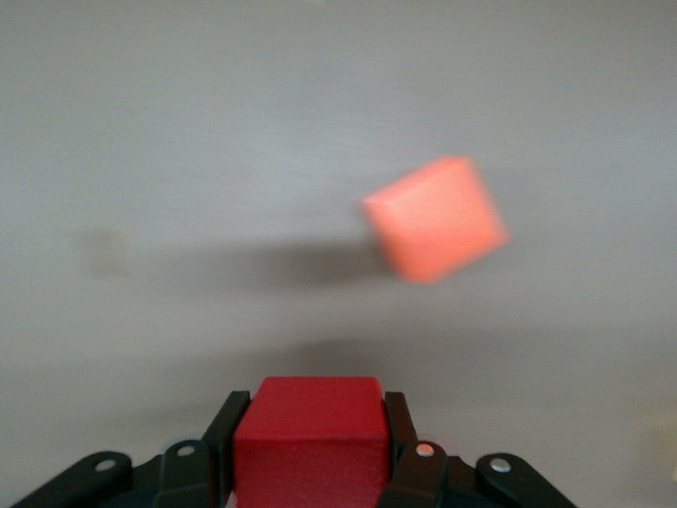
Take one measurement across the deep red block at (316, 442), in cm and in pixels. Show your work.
Physical span ≈ 4.7 cm
Endpoints: (233, 442), (389, 442)
Span in the image = 389 − 233 = 156 px
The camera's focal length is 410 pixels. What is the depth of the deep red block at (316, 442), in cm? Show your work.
Depth = focal length × physical span ÷ span in the image = 410 × 4.7 ÷ 156 = 12.4 cm
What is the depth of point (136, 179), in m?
0.238
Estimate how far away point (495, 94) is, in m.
0.243
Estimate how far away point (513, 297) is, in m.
0.261
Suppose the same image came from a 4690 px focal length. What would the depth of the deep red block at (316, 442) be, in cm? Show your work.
Depth = focal length × physical span ÷ span in the image = 4690 × 4.7 ÷ 156 = 141.3 cm
